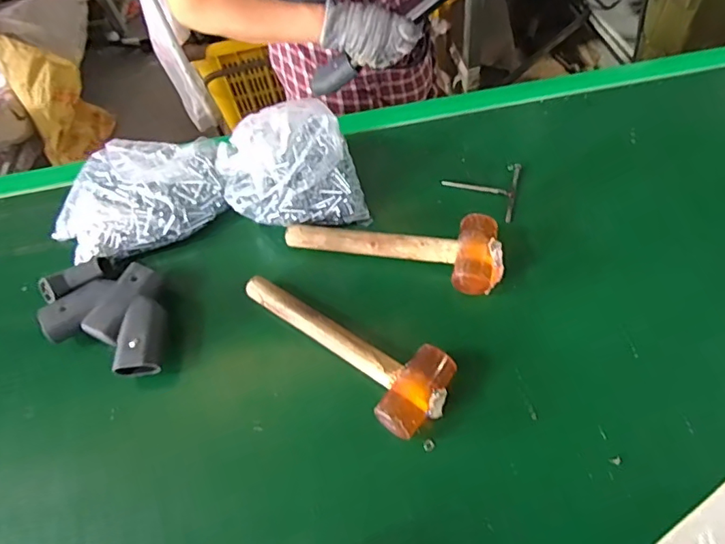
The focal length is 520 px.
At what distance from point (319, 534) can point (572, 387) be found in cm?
30.9

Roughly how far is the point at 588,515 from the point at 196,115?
1.356m

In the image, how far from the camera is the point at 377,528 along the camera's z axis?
0.523 meters

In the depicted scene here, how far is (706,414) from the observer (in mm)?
528

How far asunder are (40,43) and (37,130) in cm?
36.1

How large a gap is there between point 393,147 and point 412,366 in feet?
1.357

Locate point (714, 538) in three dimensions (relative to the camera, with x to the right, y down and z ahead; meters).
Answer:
(0.334, 0.252, 0.475)

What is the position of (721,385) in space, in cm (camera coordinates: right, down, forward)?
(39.4, 12.4, 54.2)

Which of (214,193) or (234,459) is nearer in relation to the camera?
(234,459)

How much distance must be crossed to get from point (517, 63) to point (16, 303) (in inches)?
71.42

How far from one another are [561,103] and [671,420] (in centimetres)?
49.8

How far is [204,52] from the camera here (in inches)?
52.80

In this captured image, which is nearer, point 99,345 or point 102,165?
point 99,345

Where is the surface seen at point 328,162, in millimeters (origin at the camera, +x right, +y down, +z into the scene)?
(-44, -148, 699)

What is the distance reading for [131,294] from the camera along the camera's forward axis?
0.669 metres

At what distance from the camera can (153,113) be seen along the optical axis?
2150mm

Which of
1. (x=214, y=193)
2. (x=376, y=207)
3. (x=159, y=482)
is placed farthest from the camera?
(x=376, y=207)

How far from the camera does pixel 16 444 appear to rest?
651 mm

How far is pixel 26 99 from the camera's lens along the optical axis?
191.9 cm

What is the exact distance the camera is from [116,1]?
230.8cm

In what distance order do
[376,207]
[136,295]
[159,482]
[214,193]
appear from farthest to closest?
1. [376,207]
2. [214,193]
3. [136,295]
4. [159,482]

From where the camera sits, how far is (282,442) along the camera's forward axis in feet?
1.978
